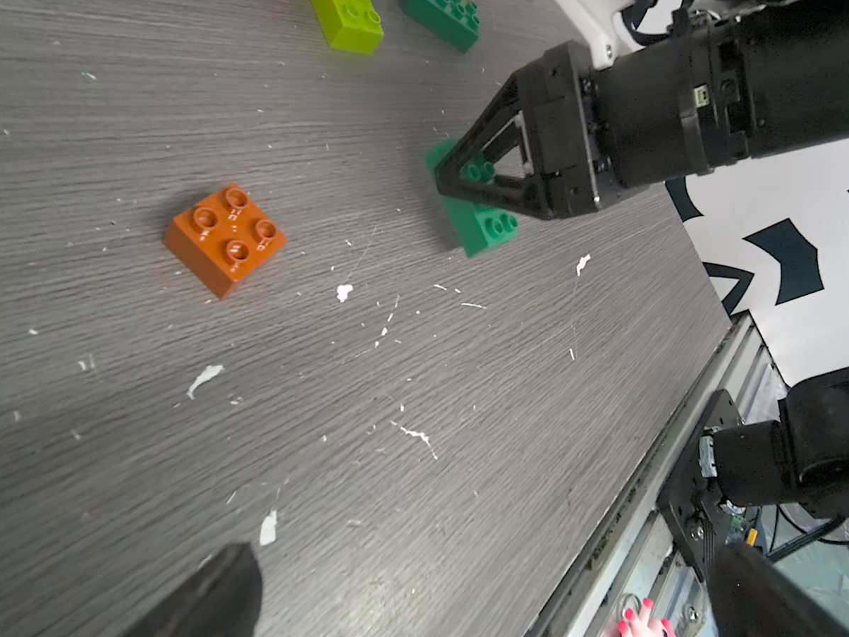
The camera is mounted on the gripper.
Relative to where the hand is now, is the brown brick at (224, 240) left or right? My answer: left.
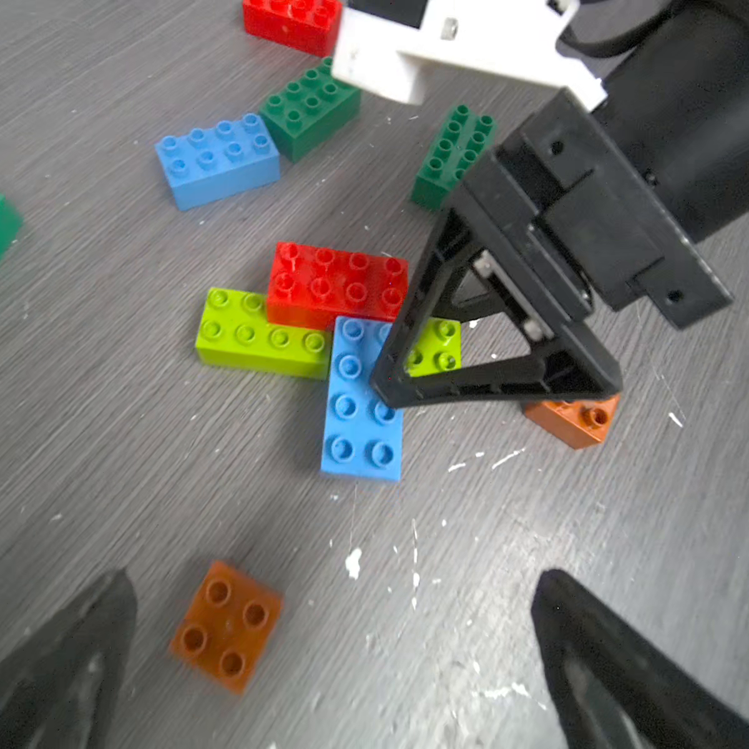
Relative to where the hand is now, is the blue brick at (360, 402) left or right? My answer: right.
